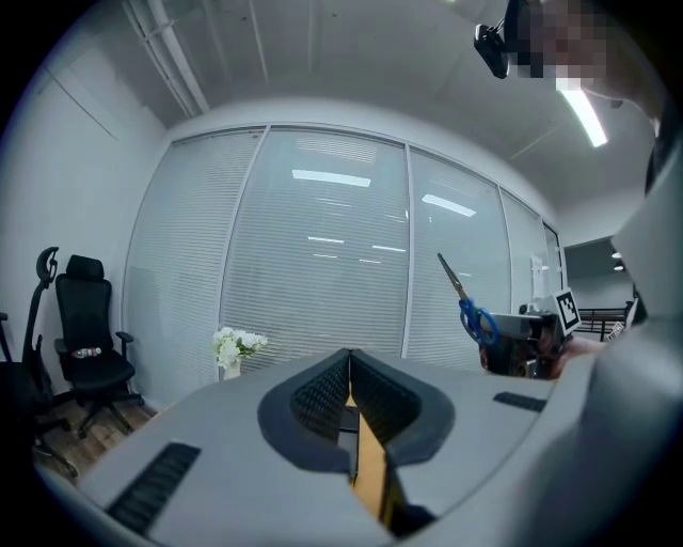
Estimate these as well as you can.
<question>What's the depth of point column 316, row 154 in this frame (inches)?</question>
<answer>The range from the camera to point column 316, row 154 is 37.8 inches.</answer>
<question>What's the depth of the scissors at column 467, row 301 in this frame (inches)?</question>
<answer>The range from the camera to the scissors at column 467, row 301 is 7.7 inches.</answer>
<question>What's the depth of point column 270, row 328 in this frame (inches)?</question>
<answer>The range from the camera to point column 270, row 328 is 32.0 inches.</answer>
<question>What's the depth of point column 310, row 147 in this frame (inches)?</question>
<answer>The range from the camera to point column 310, row 147 is 37.9 inches.</answer>
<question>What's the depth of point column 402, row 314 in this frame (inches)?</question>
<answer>The range from the camera to point column 402, row 314 is 35.5 inches.</answer>
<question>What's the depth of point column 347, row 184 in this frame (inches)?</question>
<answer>The range from the camera to point column 347, row 184 is 37.6 inches.</answer>
